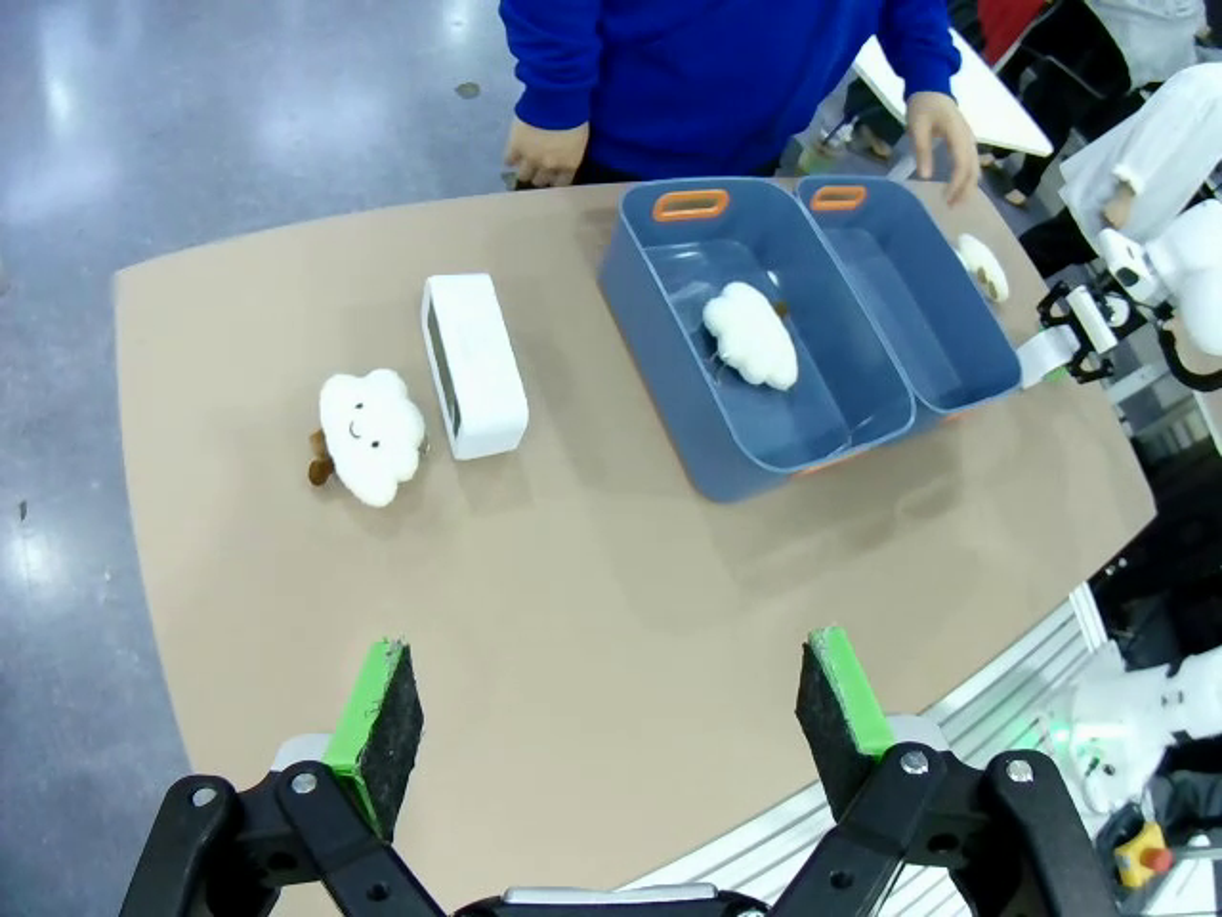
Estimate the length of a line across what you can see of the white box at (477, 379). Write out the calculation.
True size: about 13.7 cm
Endpoints: (451, 275), (496, 453)
Apparent size = sqrt((496 - 451)^2 + (453 - 275)^2) = 184 px
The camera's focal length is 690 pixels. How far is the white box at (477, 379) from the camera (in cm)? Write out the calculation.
Distance from the camera = focal length * true size / apparent size = 690 * 13.7 / 184 = 51.4 cm
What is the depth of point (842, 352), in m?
0.629
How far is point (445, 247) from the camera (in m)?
0.588
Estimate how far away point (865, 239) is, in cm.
77.0
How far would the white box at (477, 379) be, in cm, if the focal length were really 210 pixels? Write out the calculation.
Distance from the camera = focal length * true size / apparent size = 210 * 13.7 / 184 = 15.6 cm
